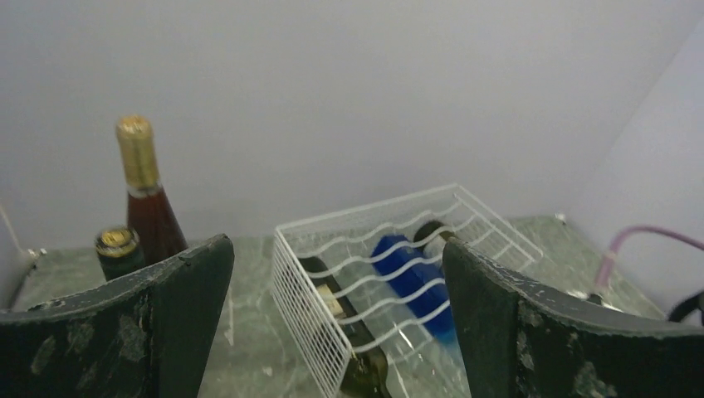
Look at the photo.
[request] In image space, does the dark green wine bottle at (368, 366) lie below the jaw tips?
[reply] Yes
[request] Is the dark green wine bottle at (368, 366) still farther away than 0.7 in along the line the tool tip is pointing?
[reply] Yes
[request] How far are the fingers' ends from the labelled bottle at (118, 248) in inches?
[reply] 7.9 in
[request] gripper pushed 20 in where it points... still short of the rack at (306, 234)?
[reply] No
